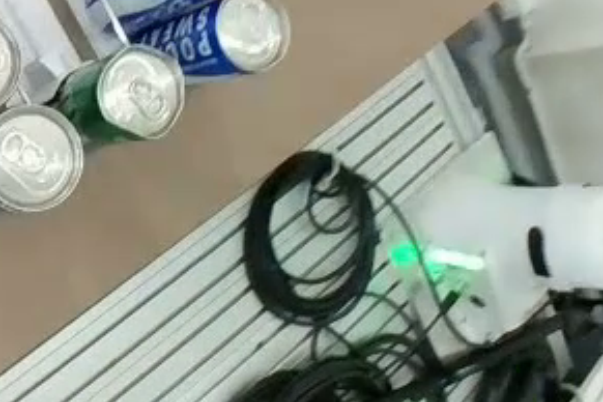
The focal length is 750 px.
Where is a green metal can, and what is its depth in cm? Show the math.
Location: (125, 98)
Endpoints: (118, 52), (118, 139)
Size in the image = 139 - 52 = 87 px
Real size ~ 4.7 cm
Distance from the camera = focal length * real size / size in the image = 750 * 4.7 / 87 = 40.5 cm
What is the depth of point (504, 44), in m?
2.003
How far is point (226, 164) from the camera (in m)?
0.588
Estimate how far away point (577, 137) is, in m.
1.945
